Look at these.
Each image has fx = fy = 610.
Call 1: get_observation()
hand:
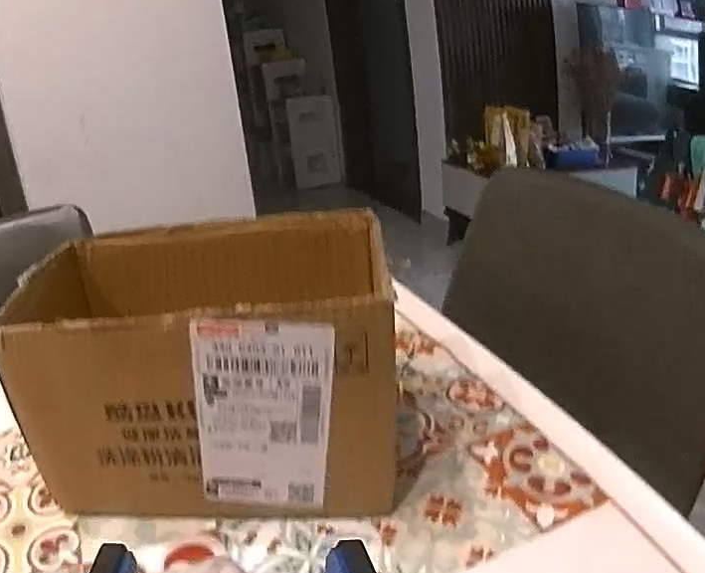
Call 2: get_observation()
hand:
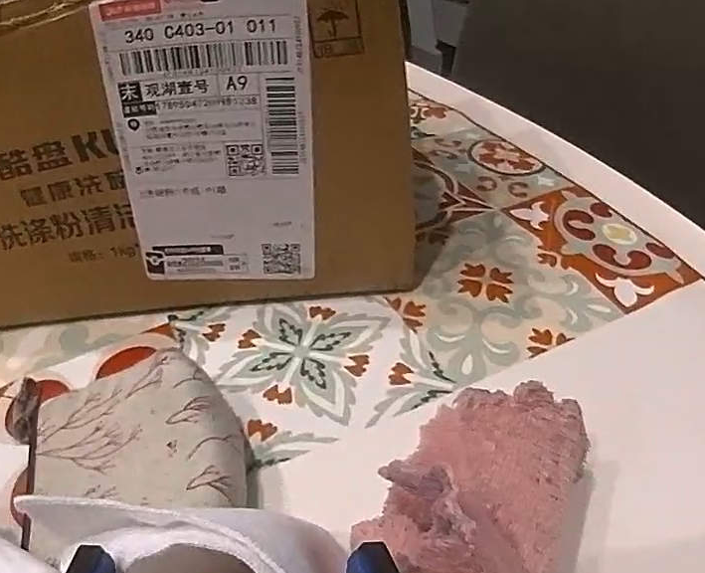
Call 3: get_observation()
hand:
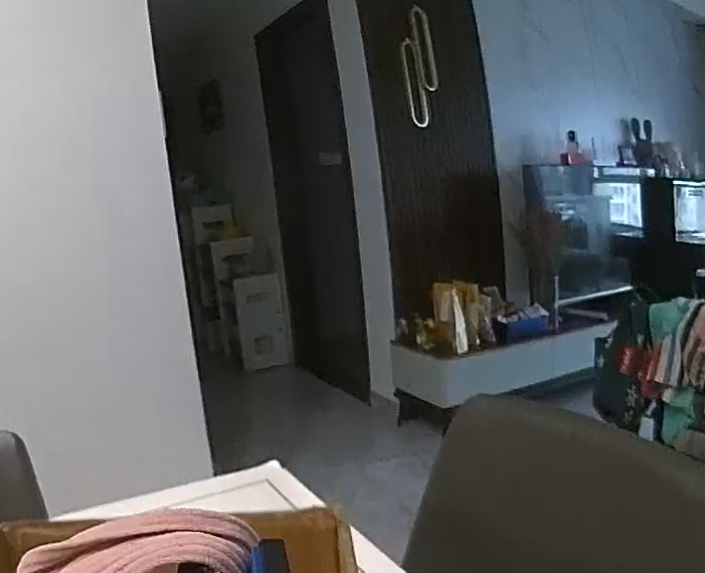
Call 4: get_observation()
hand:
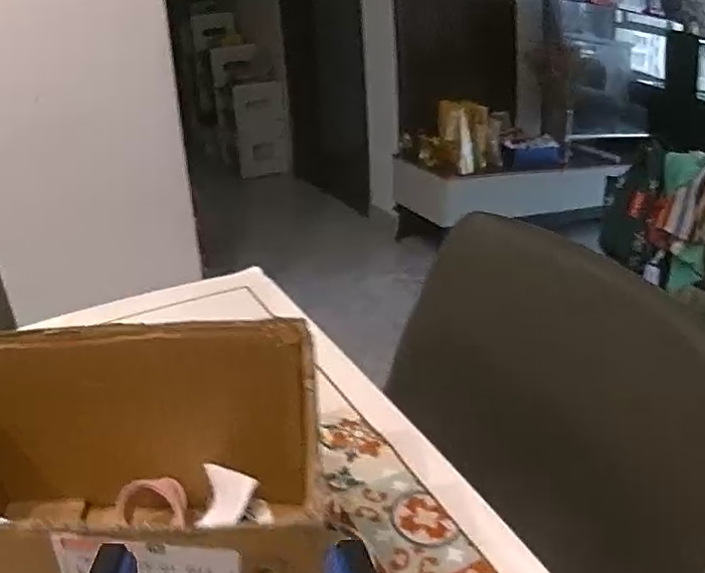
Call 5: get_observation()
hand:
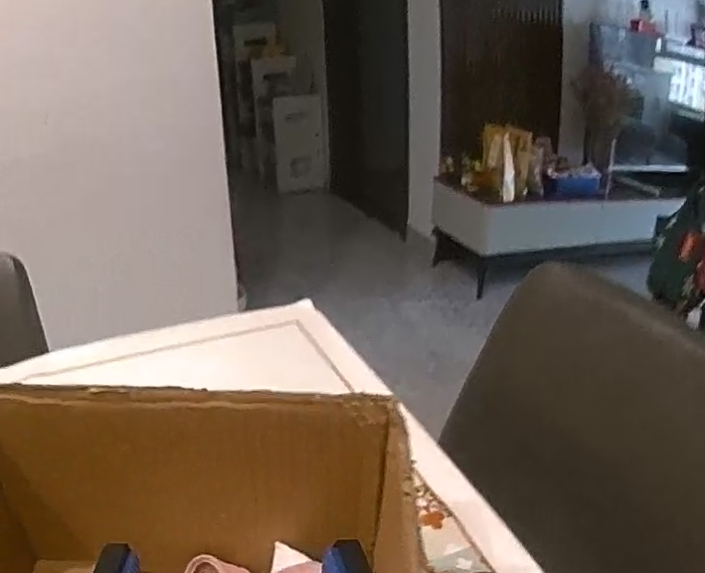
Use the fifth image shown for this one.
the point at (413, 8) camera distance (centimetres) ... 251
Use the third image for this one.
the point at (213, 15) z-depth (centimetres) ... 370
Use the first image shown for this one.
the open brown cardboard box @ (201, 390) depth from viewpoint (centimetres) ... 32
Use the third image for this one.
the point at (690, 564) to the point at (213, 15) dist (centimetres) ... 402
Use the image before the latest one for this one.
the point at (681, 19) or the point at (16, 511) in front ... point at (16, 511)
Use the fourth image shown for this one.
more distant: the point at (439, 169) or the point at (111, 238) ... point at (439, 169)
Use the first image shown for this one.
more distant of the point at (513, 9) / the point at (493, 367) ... point at (513, 9)
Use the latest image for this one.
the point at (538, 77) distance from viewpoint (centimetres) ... 262
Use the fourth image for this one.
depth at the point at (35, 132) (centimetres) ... 127
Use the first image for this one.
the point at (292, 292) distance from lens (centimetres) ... 45
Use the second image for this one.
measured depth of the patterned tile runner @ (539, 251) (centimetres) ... 30
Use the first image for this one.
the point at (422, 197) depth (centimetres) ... 312
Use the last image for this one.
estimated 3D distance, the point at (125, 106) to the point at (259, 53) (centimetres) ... 272
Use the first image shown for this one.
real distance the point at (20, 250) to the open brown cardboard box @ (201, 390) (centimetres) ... 56
